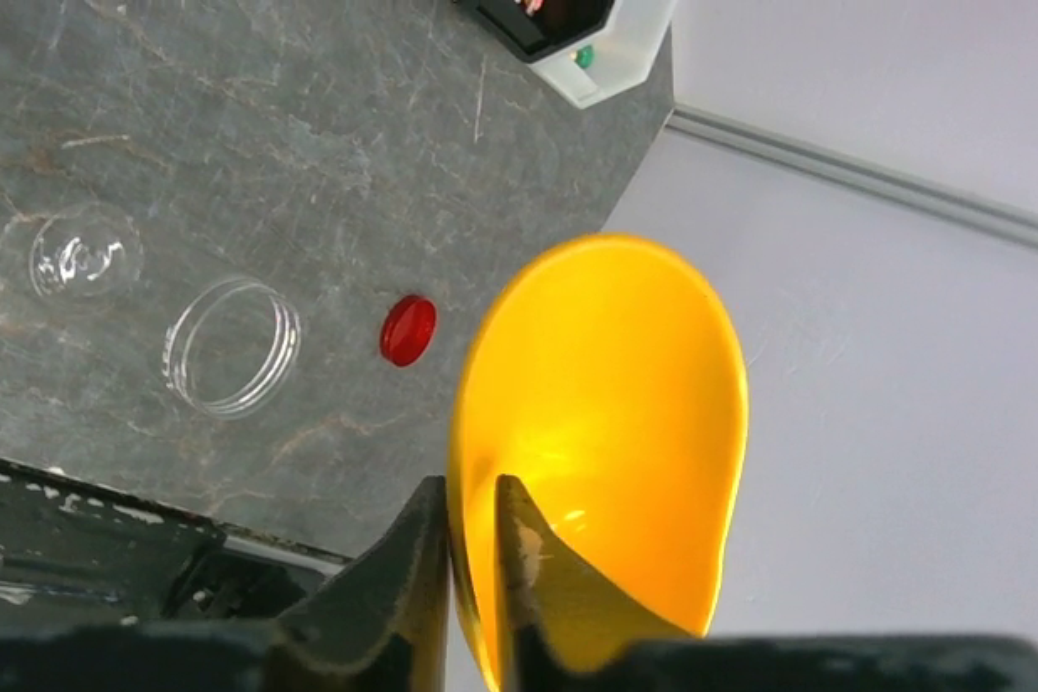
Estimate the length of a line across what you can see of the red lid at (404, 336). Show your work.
True size ≈ 6.3 cm
Endpoints: (391, 362), (424, 298)
Apparent size = √((424 − 391)² + (362 − 298)²) = 72 px
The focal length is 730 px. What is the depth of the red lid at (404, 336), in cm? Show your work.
Depth = focal length × true size ÷ apparent size = 730 × 6.3 ÷ 72 = 63.9 cm
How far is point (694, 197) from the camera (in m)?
0.963
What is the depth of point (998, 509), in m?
0.765
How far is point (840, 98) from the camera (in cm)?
83.2
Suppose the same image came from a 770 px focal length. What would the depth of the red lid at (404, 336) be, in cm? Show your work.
Depth = focal length × true size ÷ apparent size = 770 × 6.3 ÷ 72 = 67.4 cm
